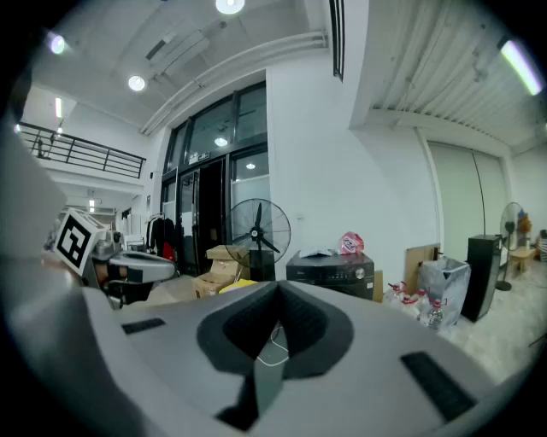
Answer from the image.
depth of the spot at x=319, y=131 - 156.7 cm
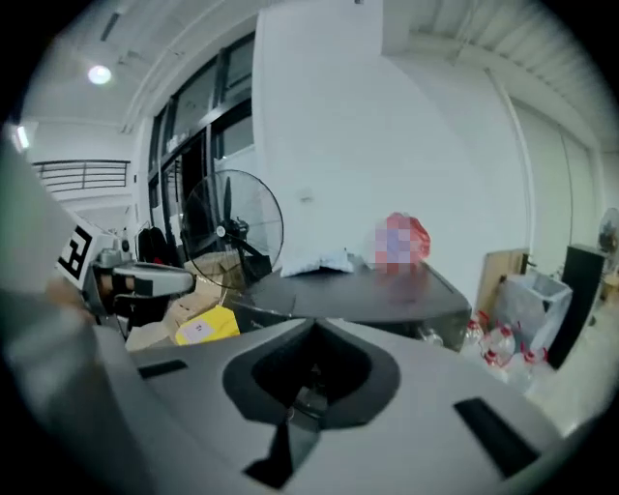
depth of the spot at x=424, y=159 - 72.7 cm
